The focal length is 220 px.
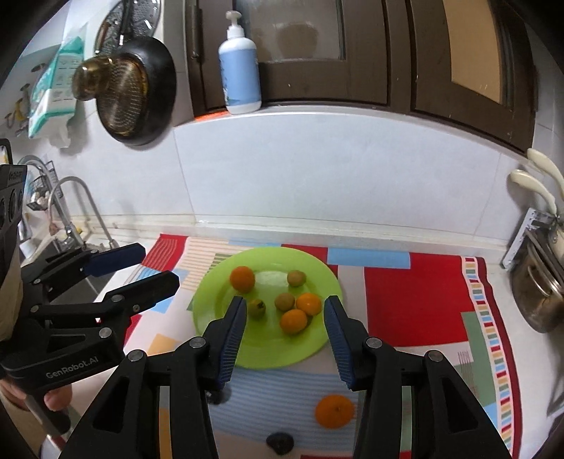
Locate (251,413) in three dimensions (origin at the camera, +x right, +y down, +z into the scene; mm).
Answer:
(-39, 195, 190)

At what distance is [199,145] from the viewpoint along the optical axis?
32.5 centimetres

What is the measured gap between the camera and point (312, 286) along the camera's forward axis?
326 mm

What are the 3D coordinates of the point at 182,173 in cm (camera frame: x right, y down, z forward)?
(-19.6, -13.1, 36.5)

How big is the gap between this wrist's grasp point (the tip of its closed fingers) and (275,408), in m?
0.166

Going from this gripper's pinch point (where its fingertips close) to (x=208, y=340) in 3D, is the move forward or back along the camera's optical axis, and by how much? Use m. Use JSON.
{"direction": "back", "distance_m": 0.052}

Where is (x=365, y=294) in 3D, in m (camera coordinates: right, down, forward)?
(0.126, 0.082, 0.317)

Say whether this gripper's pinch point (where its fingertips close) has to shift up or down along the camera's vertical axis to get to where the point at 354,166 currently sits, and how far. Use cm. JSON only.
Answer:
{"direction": "up", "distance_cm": 15.4}

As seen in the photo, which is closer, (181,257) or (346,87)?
(346,87)

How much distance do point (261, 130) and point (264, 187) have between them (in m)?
0.099

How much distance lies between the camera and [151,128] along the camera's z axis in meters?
0.287

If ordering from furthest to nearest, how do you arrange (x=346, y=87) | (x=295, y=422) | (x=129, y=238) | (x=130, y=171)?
(x=129, y=238) > (x=130, y=171) > (x=346, y=87) > (x=295, y=422)

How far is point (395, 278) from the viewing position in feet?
1.089

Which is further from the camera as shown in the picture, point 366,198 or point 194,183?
point 194,183

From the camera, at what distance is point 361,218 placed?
0.361 m

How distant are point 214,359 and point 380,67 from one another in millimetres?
416

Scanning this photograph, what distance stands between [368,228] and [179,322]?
1.154ft

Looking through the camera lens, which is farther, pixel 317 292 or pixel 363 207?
pixel 363 207

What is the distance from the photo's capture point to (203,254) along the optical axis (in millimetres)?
407

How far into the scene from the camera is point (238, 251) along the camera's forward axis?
40.0 cm

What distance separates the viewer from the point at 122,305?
0.287 feet

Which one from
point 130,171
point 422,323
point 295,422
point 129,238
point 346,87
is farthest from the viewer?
point 129,238

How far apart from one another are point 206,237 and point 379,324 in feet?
1.178

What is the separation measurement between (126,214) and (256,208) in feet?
1.249

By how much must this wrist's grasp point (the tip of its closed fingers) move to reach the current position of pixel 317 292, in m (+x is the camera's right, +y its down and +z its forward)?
(0.047, 0.037, 0.186)

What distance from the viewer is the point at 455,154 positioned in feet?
0.806

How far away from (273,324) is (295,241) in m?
0.163
